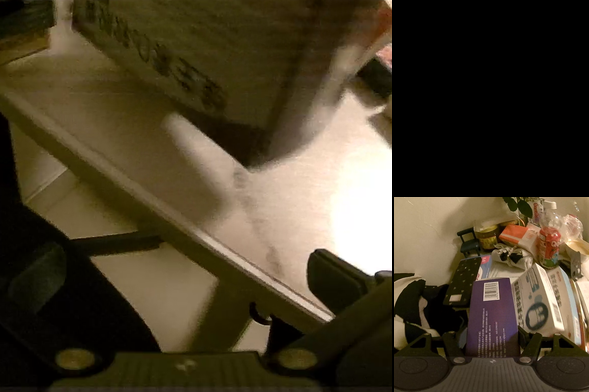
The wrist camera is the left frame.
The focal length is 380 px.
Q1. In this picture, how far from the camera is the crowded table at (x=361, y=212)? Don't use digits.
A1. Two hundred five millimetres.

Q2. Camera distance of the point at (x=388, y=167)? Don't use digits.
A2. Two hundred thirty millimetres.

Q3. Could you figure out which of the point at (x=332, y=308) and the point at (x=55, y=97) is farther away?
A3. The point at (x=55, y=97).

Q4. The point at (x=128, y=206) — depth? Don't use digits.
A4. One hundred ninety-one millimetres.

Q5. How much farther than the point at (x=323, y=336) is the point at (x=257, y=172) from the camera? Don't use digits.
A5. One hundred thirty-five millimetres.

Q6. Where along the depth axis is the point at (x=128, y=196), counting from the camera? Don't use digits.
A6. One hundred eighty-eight millimetres.

